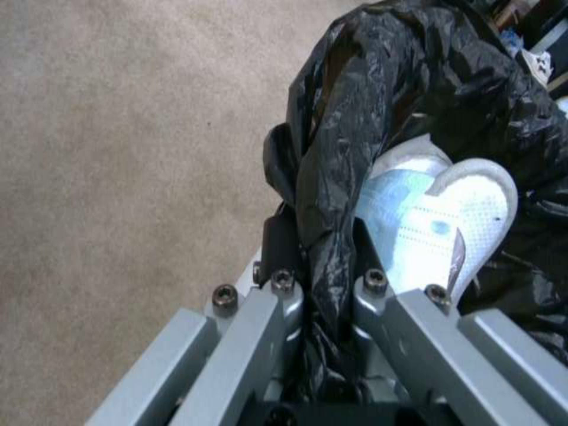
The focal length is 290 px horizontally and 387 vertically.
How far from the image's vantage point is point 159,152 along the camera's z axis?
56.2 cm

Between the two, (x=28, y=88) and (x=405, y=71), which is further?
(x=28, y=88)

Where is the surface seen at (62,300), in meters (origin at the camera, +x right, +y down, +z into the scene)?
(-0.314, 0.093, 0.400)

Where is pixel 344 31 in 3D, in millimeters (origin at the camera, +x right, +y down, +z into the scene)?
(26, -61, 129)

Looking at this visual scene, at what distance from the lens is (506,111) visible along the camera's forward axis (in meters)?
0.161

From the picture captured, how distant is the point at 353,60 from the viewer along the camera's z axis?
12.0cm

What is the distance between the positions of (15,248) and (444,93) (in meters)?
0.527

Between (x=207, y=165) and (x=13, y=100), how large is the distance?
321 millimetres

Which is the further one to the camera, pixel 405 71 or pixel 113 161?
pixel 113 161

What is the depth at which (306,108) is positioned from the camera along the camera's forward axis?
0.133 m

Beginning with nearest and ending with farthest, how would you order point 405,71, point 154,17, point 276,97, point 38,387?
point 405,71 → point 38,387 → point 154,17 → point 276,97

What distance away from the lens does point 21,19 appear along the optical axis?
52.3 cm

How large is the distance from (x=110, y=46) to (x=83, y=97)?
0.125 m

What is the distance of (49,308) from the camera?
39.0 centimetres

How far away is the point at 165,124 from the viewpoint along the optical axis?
593 mm

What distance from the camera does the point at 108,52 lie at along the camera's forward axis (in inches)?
23.22

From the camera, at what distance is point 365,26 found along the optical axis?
127mm

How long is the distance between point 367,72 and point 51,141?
1.808ft

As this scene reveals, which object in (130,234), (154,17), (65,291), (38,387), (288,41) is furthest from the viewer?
(288,41)

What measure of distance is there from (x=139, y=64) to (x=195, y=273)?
0.371 meters

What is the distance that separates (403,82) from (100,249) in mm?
473

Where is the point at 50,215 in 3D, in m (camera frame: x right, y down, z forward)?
(-0.357, 0.002, 0.431)

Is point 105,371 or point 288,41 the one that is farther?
point 288,41
